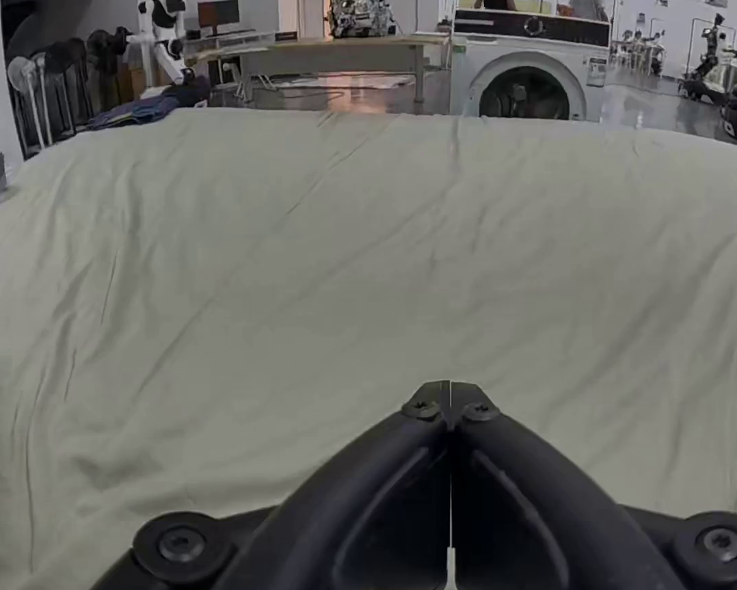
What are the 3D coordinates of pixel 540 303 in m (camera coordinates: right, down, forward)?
(0.150, 0.012, 0.322)

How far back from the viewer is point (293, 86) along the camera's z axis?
439.2cm

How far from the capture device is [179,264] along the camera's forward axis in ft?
1.346

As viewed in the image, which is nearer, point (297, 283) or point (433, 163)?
point (297, 283)

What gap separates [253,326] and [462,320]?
17.9 cm

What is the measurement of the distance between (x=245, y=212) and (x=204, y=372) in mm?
253

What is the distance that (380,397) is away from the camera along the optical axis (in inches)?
10.84

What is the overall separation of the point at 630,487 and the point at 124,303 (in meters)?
0.455

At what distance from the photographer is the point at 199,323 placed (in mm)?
343

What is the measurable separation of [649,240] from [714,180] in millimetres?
322

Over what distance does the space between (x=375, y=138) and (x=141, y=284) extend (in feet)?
1.663

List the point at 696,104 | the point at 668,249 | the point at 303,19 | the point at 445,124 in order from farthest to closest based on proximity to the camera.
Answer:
the point at 303,19 > the point at 696,104 > the point at 445,124 > the point at 668,249

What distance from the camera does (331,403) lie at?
0.901 feet

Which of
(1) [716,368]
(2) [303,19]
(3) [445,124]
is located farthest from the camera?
(2) [303,19]

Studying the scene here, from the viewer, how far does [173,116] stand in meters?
0.979

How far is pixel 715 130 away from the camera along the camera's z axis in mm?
2829

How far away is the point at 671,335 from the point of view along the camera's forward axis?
26.5 centimetres

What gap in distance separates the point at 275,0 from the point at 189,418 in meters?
6.450

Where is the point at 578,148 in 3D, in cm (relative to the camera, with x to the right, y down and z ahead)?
(38.5, -26.5, 60.8)

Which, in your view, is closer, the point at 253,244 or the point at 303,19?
the point at 253,244

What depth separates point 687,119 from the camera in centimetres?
315.5

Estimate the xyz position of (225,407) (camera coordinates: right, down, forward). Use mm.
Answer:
(-107, 86, 277)
